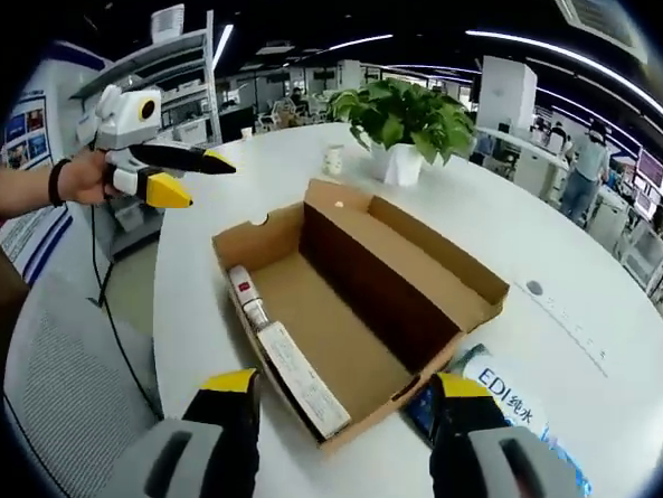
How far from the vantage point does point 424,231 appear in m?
0.366

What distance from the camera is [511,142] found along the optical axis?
2.212m

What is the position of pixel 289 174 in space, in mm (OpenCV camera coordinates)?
(-135, -237, 711)

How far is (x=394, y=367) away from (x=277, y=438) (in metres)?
0.150

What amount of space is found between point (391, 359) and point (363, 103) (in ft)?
1.836

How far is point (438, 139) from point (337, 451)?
2.084ft

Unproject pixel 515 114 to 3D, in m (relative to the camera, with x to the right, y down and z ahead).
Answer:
(3.547, -2.762, 3.012)

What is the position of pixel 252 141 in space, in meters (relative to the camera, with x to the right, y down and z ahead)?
(-0.468, -0.632, 1.227)

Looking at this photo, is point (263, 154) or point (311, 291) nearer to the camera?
point (311, 291)

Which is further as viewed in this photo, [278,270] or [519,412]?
[278,270]

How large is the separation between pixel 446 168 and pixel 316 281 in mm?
721

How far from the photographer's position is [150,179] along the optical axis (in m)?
0.157

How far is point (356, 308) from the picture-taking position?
0.991 feet

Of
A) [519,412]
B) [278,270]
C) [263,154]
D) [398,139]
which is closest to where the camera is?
[519,412]

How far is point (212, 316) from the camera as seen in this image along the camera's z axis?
300 mm

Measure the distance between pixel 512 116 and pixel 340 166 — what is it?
490.5cm

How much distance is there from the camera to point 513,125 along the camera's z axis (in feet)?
9.985

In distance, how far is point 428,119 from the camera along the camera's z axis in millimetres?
467

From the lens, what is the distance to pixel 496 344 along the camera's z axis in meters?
0.240

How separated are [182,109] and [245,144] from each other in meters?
3.957

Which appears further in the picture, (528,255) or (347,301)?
(528,255)

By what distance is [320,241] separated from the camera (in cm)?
35.3

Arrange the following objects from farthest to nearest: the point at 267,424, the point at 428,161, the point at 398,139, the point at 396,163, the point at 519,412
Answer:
the point at 396,163, the point at 428,161, the point at 398,139, the point at 267,424, the point at 519,412
